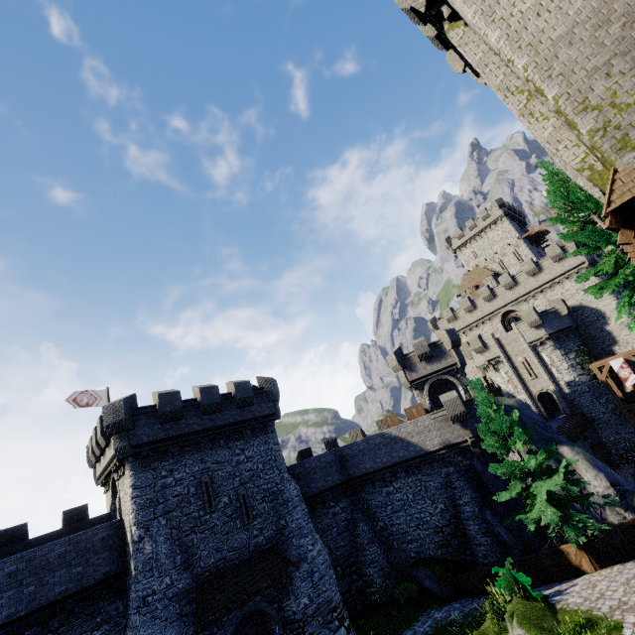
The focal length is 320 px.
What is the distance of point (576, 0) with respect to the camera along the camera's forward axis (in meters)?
8.72

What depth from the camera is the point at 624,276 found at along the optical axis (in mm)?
15156

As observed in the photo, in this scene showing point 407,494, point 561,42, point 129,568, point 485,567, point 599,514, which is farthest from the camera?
point 407,494

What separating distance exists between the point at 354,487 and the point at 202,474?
13.0m

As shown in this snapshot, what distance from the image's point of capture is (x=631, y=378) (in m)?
29.4

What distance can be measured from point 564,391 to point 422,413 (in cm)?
1801

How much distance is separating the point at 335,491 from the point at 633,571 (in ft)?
57.9

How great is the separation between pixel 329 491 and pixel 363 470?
3186 mm

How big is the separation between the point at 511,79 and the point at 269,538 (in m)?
25.9

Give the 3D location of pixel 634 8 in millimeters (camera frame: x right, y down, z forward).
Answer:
(7855, -7658, 7867)

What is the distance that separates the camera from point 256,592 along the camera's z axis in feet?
60.2

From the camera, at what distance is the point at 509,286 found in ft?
136

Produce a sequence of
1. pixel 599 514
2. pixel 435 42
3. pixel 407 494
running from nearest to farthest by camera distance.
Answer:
pixel 435 42 → pixel 599 514 → pixel 407 494

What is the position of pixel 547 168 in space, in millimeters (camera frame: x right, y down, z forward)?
(13282, -8635, 18359)

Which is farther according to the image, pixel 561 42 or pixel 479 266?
pixel 479 266

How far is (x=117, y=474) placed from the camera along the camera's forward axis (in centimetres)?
1972

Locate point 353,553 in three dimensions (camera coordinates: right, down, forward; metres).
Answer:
(2.78, 18.09, 24.38)

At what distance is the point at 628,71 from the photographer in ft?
26.1

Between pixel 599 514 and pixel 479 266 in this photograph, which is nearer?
pixel 599 514

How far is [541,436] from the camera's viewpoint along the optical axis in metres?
24.5

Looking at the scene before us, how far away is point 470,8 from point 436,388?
30004 mm

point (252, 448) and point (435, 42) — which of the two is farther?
point (252, 448)

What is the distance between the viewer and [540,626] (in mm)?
11172
